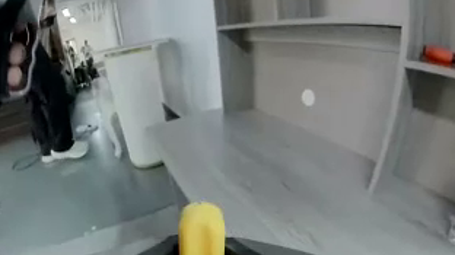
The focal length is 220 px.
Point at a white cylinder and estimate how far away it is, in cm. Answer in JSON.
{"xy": [131, 69], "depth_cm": 113.6}
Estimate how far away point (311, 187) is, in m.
0.434
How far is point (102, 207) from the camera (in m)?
1.067
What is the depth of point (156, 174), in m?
1.311
